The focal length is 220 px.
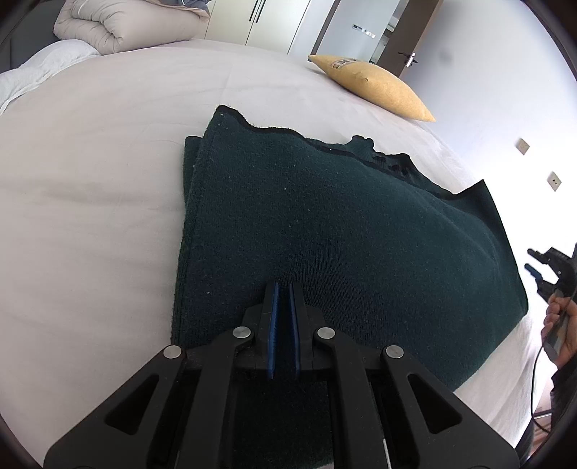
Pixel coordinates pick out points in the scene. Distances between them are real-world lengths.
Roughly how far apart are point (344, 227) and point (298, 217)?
31 mm

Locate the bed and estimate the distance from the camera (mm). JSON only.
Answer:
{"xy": [108, 162], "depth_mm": 127}

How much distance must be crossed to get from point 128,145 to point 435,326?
271 mm

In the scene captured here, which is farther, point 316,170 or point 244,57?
point 244,57

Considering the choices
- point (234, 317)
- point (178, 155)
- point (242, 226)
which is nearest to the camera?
point (234, 317)

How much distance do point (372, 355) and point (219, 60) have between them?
0.65 meters

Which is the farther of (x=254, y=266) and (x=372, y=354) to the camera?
(x=254, y=266)

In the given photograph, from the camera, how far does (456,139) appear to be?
1266 millimetres

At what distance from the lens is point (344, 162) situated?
0.19m

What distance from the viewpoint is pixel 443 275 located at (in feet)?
0.46

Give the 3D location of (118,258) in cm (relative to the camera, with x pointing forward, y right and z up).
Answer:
(9.3, -8.6, -1.3)

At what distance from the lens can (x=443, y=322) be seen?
0.383 ft

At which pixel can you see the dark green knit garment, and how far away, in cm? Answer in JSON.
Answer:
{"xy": [325, 231], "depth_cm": 13.0}

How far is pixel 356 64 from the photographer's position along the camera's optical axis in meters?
0.54

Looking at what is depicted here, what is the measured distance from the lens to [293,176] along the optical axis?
0.15 m

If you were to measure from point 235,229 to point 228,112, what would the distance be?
11.8 centimetres

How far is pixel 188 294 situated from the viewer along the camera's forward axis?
8.6 cm

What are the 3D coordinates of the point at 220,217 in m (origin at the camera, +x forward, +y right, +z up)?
(0.110, -0.031, 0.008)

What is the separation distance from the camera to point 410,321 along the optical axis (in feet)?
0.37
